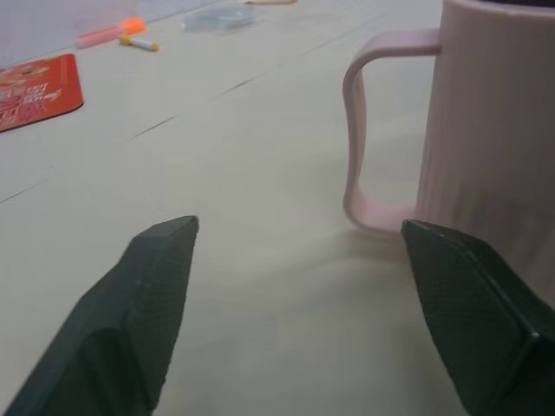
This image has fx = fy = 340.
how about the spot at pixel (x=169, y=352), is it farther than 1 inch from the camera Yes.
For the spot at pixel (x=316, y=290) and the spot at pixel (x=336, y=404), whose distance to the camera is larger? The spot at pixel (x=316, y=290).
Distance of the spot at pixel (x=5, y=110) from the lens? 14.1 inches, roughly.
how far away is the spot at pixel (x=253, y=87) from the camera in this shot Depth: 12.8 inches.
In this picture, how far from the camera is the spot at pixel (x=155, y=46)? Roughly 18.2 inches from the viewpoint.
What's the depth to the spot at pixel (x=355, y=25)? Maybe 17.5 inches.
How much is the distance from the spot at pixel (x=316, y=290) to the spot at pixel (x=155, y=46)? It comes to 17.8 inches.
